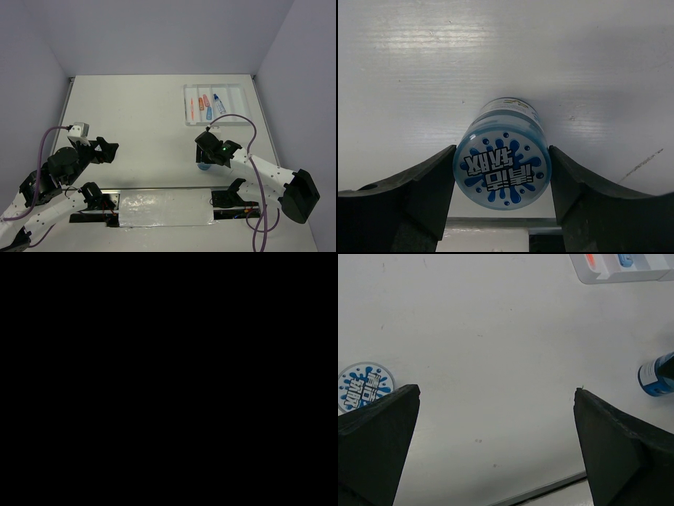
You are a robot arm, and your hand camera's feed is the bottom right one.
the metal strip seen at [514, 500] lateral side = right
